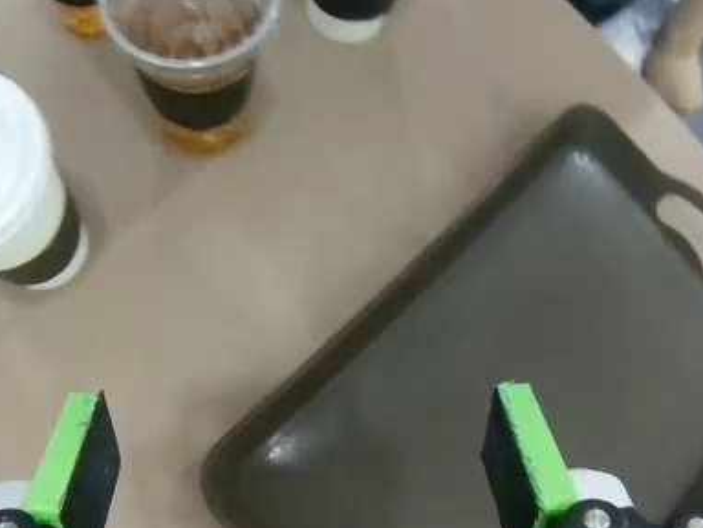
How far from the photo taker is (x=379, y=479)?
40.8 cm

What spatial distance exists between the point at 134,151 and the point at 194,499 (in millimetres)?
232

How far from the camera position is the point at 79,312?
40.0 cm

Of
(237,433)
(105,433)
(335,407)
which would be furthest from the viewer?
(335,407)

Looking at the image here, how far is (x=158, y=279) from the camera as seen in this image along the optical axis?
0.413 meters

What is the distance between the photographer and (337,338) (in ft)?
1.292

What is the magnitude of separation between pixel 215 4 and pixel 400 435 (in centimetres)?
27.9

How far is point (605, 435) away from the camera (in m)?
0.437

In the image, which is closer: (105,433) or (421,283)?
(105,433)

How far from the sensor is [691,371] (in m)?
0.460

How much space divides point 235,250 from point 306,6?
0.192 m

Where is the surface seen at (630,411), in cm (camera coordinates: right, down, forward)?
(20.2, 10.8, 44.4)

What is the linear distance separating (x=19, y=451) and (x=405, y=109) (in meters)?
0.353

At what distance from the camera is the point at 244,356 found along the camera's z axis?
41.2 centimetres

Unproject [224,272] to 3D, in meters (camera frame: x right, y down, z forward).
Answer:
(-0.081, 0.006, 0.421)

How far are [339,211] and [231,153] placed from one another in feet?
0.273

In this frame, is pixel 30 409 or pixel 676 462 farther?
pixel 676 462

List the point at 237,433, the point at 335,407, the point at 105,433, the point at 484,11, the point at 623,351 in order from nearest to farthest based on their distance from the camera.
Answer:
the point at 105,433 → the point at 237,433 → the point at 335,407 → the point at 623,351 → the point at 484,11

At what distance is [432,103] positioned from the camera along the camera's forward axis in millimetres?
473

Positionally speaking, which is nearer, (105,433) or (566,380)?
(105,433)

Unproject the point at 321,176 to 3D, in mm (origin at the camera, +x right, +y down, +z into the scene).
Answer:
(-20, -59, 446)

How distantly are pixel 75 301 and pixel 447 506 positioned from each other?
274 millimetres

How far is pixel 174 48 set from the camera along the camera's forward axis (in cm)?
29.2
